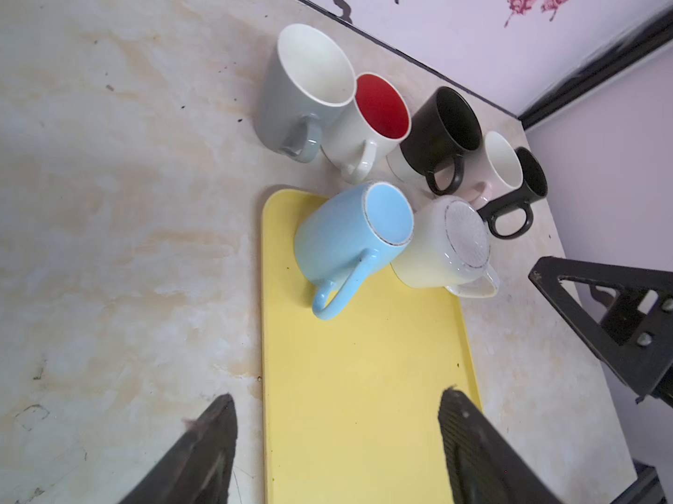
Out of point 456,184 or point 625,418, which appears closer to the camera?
point 456,184

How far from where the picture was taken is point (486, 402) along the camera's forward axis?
413 millimetres

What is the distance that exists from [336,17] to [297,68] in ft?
0.94

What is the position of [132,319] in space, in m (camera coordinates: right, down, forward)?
(-0.153, 0.046, 0.238)

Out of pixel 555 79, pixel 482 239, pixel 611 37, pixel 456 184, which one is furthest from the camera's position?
pixel 555 79

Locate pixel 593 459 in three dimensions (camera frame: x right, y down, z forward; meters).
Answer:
(0.403, 0.302, 0.503)

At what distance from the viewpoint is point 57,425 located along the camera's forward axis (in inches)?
8.01

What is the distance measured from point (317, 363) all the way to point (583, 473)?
47.2 cm

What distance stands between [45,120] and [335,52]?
250mm

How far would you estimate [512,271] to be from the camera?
53.9 cm

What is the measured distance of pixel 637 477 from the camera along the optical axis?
0.56 metres

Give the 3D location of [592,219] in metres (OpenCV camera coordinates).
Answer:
(0.570, -0.069, 0.688)

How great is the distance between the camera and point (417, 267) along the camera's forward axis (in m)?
0.35

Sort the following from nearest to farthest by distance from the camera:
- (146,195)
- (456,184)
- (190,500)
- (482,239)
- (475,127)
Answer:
(190,500), (146,195), (482,239), (456,184), (475,127)

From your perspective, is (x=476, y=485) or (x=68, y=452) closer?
(x=476, y=485)

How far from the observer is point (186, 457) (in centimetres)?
6.8

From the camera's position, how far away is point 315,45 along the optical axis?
0.29 meters

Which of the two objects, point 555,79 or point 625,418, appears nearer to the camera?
point 625,418

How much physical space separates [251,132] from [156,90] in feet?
0.31

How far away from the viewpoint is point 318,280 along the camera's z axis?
310 millimetres

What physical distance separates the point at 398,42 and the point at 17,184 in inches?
23.31

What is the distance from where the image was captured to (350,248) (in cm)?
26.3

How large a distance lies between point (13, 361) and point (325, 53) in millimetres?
329
